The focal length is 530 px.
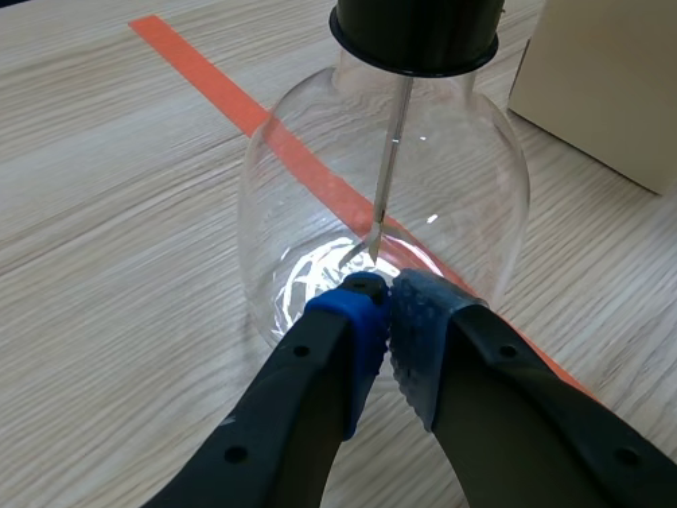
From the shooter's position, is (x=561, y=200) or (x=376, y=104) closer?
(x=376, y=104)

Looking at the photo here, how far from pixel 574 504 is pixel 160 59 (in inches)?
12.32

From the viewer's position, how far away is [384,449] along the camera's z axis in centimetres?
17.6

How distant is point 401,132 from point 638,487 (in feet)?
0.29

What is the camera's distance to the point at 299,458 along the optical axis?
0.07 meters

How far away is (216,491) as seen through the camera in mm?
61

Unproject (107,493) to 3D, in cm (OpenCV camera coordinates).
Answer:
(-7.3, 7.5, 16.4)

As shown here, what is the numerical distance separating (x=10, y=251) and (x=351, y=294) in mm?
178

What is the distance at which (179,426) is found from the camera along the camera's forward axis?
0.18m

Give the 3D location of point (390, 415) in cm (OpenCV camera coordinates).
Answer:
(1.8, 5.7, 18.3)

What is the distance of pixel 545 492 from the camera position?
0.07 meters

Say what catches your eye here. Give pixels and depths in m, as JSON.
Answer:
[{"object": "flask", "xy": [384, 208], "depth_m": 0.129}, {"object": "cream box", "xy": [660, 53], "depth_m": 0.225}]

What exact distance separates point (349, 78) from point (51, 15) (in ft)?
0.98

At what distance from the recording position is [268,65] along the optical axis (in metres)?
0.31

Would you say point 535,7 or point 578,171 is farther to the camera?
point 535,7

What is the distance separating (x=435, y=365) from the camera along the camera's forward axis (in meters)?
0.11

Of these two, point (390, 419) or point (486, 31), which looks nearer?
point (486, 31)

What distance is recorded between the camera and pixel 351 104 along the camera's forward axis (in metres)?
0.13
